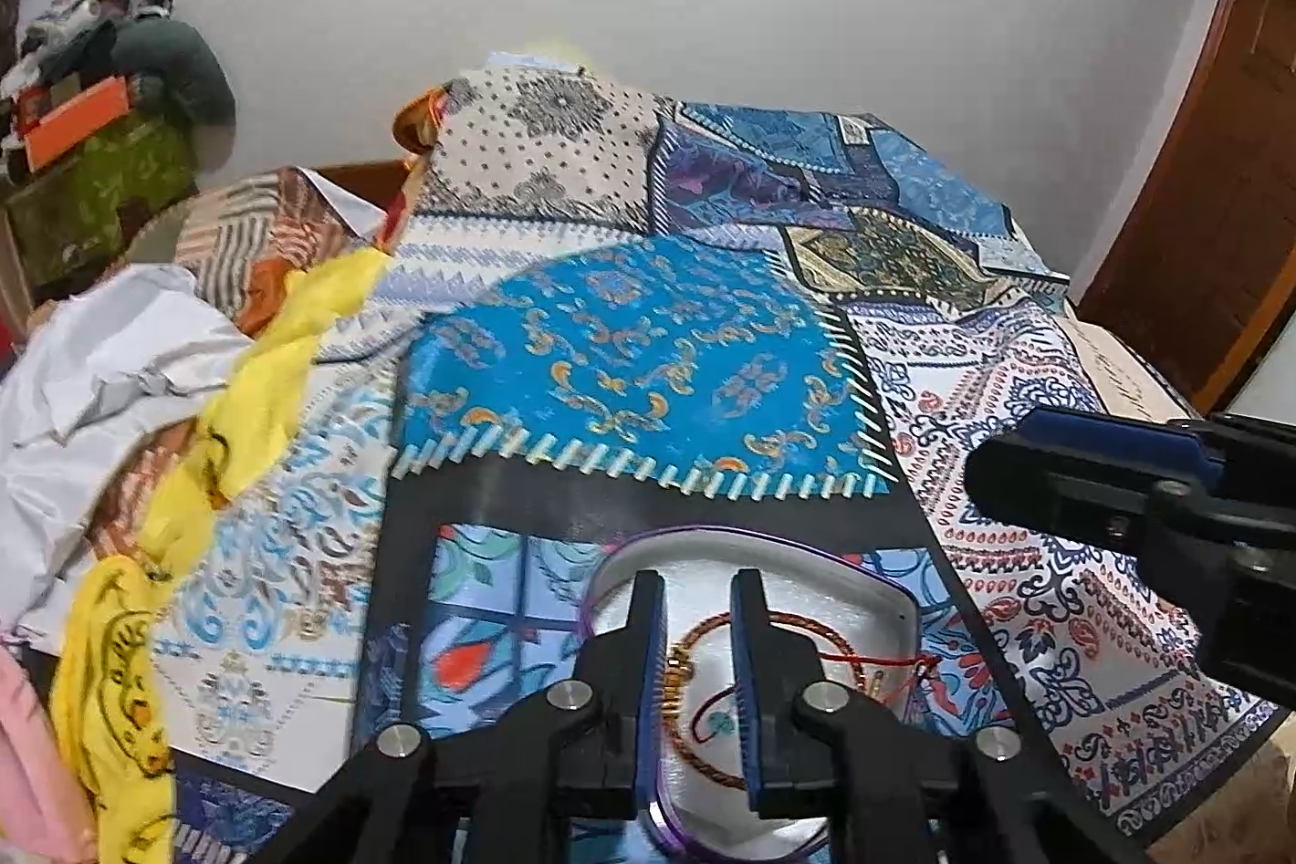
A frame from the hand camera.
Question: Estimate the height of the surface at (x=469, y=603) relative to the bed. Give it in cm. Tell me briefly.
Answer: It's 0.0cm up.

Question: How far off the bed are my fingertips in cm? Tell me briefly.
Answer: The tips are 5.0cm up.

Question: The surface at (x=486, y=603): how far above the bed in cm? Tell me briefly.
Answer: Its height is 0.0cm.

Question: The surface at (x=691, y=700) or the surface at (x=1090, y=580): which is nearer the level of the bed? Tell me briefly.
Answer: It's the surface at (x=691, y=700).

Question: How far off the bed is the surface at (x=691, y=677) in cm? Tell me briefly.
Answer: Its height is 2.1cm.

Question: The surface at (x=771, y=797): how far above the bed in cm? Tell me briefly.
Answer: Its height is 9.2cm.

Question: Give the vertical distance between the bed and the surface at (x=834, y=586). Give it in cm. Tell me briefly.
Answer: It's 3.2cm up.

